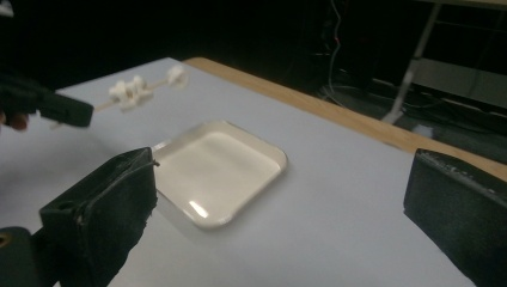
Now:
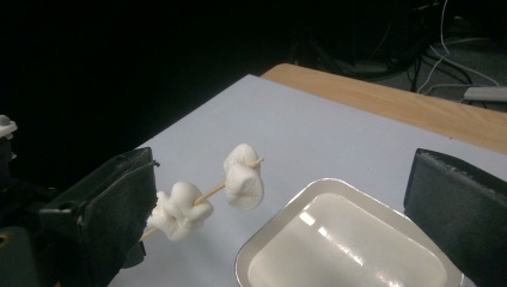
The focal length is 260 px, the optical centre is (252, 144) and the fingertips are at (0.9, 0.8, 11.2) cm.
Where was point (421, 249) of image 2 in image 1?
[273, 162]
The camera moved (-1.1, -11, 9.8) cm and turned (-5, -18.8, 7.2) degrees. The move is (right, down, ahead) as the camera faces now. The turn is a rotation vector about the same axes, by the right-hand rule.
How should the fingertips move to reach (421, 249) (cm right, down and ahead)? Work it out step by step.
In image 1: (273, 162)
Lens distortion: small
Corrected for the turn = (273, 162) rotated by (5, 18.8, -7.2) degrees = (365, 131)
Shift in y = 131 − 249 = -118 px
Pixels from centre = 131 − 144 = -13 px
Depth = (focal length × move down − pixels from centre × move ahead) / shift = (260 × (-11) − (-13) × 9.8) / (-118) = (-2860 − (-127.4)) / (-118) = -2732.6 / (-118) = 23.2 cm
Right of the camera ≈ 15.3 cm
Down from the camera ≈ 9.4 cm
From the fingertips = (right, down, depth) − fingertips = (15.3, 9.4, 23.2) − (0.9, 0.8, 11.2) = (14.4, 8.6, 12.0) cm
Would closing now pinch that exact spot? no
